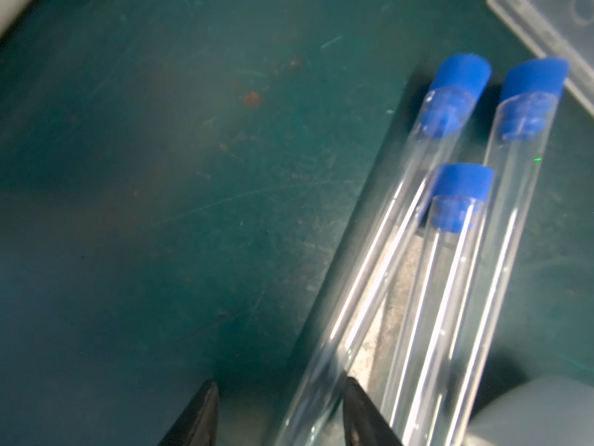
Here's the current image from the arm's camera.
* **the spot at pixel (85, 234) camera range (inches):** 3.3
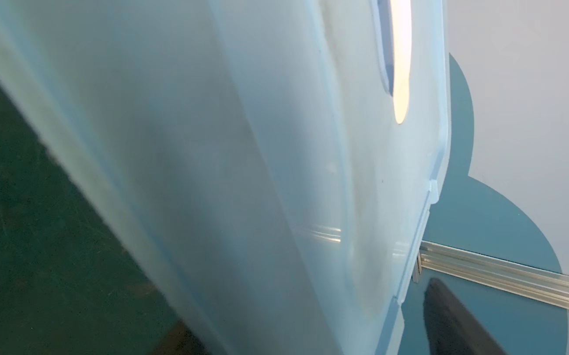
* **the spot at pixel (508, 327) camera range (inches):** 18.4
